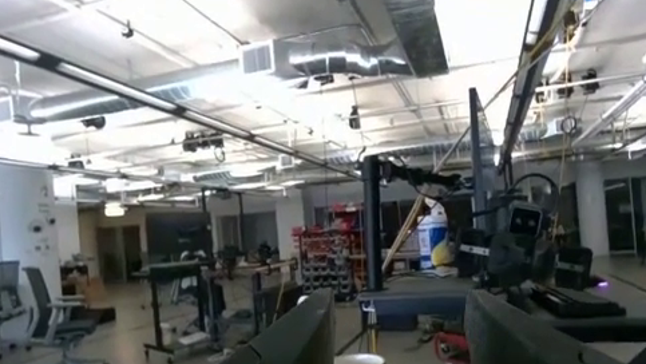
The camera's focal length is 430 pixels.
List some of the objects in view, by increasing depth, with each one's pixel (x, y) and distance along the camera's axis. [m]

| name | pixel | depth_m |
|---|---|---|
| black standing desk | [155, 275] | 4.285 |
| black office chair | [237, 328] | 4.670 |

